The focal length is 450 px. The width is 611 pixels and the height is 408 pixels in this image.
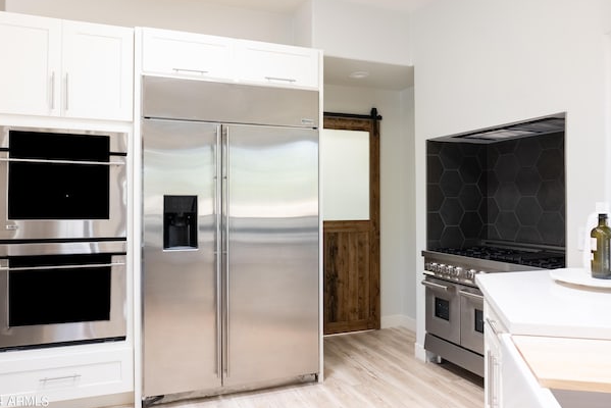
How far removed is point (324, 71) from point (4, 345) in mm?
3020

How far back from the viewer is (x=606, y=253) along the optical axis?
6.08 ft

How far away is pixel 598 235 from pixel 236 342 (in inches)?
84.0

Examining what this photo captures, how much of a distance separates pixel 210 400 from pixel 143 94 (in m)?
1.98

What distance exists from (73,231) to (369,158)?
2.85m

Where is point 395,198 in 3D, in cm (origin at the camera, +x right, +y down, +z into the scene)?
(93, -6, 472)

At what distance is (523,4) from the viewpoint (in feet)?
8.99

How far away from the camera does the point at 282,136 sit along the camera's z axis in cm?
308

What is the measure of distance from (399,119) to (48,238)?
3.42 metres

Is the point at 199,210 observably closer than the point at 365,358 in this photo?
Yes

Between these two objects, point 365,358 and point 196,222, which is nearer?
point 196,222

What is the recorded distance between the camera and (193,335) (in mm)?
2868

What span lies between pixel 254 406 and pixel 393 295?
227cm

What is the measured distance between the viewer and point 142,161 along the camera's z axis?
2767 mm

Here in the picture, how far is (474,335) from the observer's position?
3079 mm

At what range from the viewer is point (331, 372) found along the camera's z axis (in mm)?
3400

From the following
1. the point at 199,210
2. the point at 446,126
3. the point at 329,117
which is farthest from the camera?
the point at 329,117

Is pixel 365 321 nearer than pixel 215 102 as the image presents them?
No

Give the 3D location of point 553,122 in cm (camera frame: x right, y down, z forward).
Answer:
(154, -50, 282)

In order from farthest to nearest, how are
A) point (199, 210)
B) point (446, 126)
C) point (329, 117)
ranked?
point (329, 117)
point (446, 126)
point (199, 210)

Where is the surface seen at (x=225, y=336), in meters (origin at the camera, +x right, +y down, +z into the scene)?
(-0.52, 0.86, 2.93)

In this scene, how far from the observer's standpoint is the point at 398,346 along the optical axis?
4.05m

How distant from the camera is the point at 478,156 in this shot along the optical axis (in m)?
3.88
